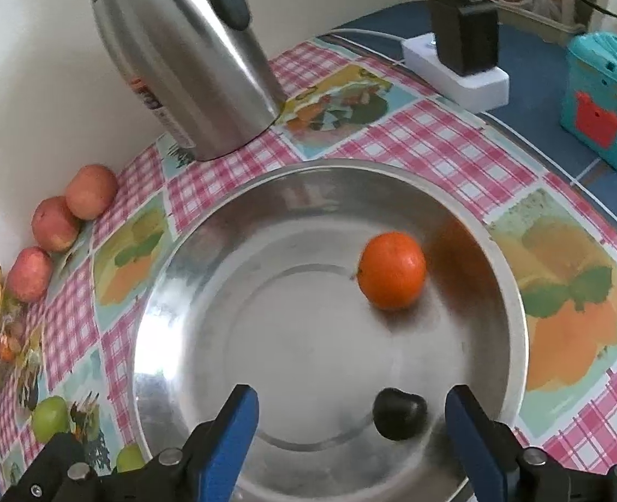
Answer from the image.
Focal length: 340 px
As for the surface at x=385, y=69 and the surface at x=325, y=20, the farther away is the surface at x=325, y=20.
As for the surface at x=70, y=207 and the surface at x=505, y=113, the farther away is the surface at x=70, y=207.
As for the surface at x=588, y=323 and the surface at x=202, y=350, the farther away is the surface at x=202, y=350.
